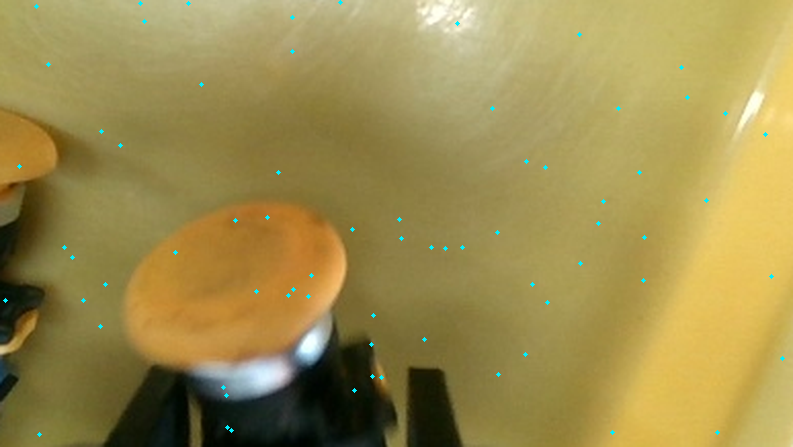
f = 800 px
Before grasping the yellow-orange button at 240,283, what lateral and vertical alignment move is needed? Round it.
Just 0.01 m left and 0.04 m up.
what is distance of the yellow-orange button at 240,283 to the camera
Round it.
0.14 m, roughly.
